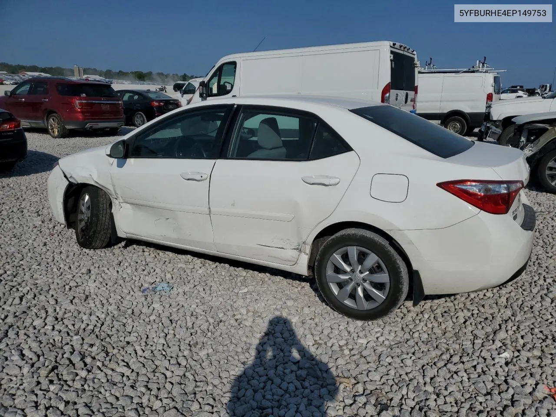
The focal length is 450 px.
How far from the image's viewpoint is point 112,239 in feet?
15.4

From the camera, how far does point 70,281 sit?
13.5ft

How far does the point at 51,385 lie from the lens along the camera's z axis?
8.86ft

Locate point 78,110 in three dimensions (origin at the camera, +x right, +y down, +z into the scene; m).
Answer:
(-5.76, -2.81, 12.95)

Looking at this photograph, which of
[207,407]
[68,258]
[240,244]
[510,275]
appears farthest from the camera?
[68,258]

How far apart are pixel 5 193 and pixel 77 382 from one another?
5.71 m

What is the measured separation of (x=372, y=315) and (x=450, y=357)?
1.95 ft

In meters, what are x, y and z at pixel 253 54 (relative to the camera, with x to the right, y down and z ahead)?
(-0.62, -3.82, 11.09)

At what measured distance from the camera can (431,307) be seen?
364 centimetres

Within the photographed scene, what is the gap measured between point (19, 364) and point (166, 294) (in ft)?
4.09

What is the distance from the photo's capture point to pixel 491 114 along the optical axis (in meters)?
10.8

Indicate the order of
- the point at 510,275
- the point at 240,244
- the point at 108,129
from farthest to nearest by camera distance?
the point at 108,129 > the point at 240,244 > the point at 510,275

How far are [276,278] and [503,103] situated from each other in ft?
29.2

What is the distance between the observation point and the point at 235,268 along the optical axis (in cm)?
440

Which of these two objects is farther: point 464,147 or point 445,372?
point 464,147

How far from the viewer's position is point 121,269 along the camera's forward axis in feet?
14.4

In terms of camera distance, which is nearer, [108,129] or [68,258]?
[68,258]

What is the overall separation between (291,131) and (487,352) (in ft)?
7.00

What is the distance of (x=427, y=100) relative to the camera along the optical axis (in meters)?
15.0

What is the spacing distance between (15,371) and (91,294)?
109 cm

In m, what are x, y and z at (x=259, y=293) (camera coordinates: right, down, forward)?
(-0.16, 0.74, 3.90)

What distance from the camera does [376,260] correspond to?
3.20 metres

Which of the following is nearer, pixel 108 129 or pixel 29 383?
pixel 29 383
